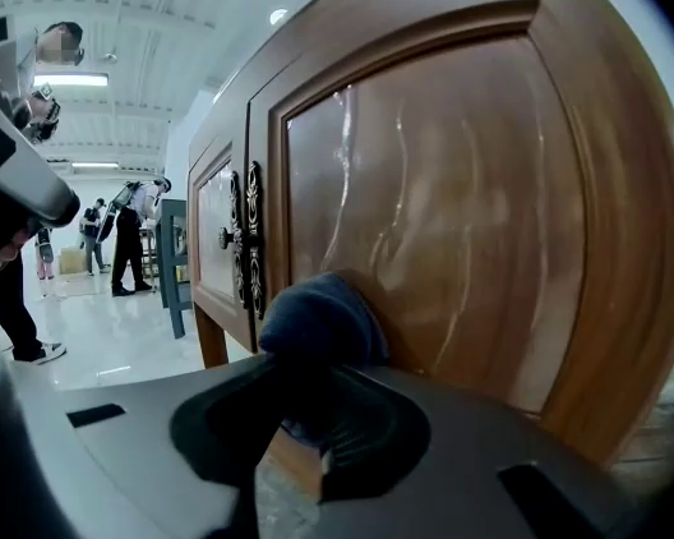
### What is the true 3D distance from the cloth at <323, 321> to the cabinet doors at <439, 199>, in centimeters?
8.4

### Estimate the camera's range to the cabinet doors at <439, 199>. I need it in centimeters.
8.4

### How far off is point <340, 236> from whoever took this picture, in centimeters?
12.0

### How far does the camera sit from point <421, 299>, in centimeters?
9.5

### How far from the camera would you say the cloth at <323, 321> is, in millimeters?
102

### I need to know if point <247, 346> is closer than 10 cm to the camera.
no

